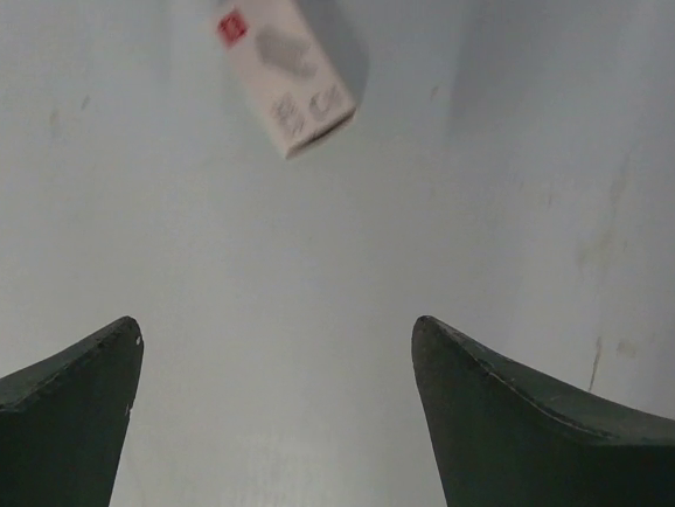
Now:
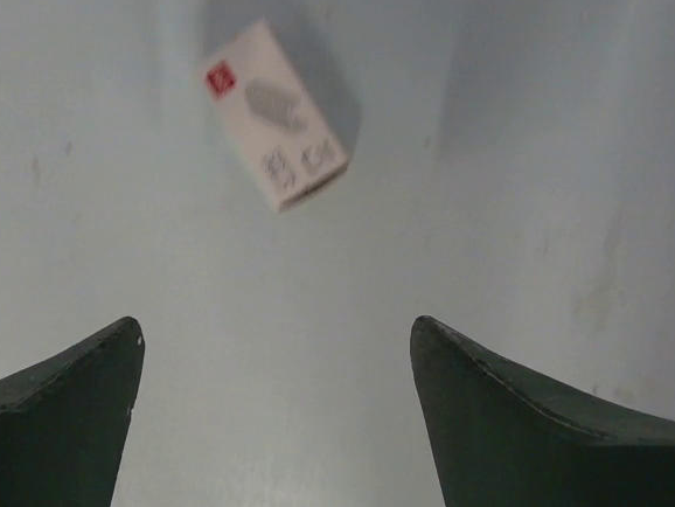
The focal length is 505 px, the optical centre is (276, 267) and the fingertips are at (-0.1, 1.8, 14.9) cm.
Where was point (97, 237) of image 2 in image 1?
[112, 190]
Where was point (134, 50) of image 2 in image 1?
[151, 1]
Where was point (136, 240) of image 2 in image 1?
[148, 192]
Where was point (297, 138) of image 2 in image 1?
[305, 84]
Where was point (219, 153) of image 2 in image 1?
[231, 103]
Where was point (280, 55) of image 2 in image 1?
[291, 4]
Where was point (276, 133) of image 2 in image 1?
[285, 80]
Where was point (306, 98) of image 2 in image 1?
[315, 46]
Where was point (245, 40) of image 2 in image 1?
out of view
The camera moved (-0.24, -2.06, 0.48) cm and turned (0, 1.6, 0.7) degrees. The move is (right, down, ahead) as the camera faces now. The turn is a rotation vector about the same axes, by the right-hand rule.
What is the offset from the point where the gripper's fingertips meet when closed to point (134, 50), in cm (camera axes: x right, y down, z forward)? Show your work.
Same point in image 1: (151, 1)
Lens distortion: small
With the camera's turn undone = (151, 1) rotated by (0, -1.6, -0.7) degrees = (133, 1)
Disparity in y = 1 − 50 = -49 px
Pixels from centre = 1 − 267 = -266 px
Depth = (focal length × move down − pixels from centre × move ahead) ÷ disparity = (505 × (-2.06) − (-266) × 0.48) ÷ (-49) = (-1040.3 − (-127.68)) ÷ (-49) = -912.62 ÷ (-49) = 18.6 cm
Right of the camera = (x − centre x) × depth ÷ focal length = (134 − 276) × 18.6 ÷ 505 = -5.2 cm
Down from the camera = (y − centre y) × depth ÷ focal length = (50 − 267) × 18.6 ÷ 505 = -8.0 cm
Offset = (right, down, depth) − fingertips = (-5.2, -8.0, 18.6) − (-0.1, 1.8, 14.9) = (-5.1, -9.8, 3.7) cm
Between the fingers? no
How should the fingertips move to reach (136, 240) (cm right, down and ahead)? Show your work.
Same point in image 1: (148, 192)
Lens distortion: small
With the camera's turn undone = (148, 192) rotated by (0, -1.6, -0.7) degrees = (132, 193)
Disparity in y = 193 − 240 = -47 px
Pixels from centre = 193 − 267 = -74 px
Depth = (focal length × move down − pixels from centre × move ahead) ÷ disparity = (505 × (-2.06) − (-74) × 0.48) ÷ (-47) = (-1040.3 − (-35.52)) ÷ (-47) = -1004.78 ÷ (-47) = 21.4 cm
Right of the camera = (x − centre x) × depth ÷ focal length = (136 − 276) × 21.4 ÷ 505 = -5.9 cm
Down from the camera = (y − centre y) × depth ÷ focal length = (240 − 267) × 21.4 ÷ 505 = -1.1 cm
Offset = (right, down, depth) − fingertips = (-5.9, -1.1, 21.4) − (-0.1, 1.8, 14.9) = (-5.8, -2.9, 6.5) cm
Between the fingers? no
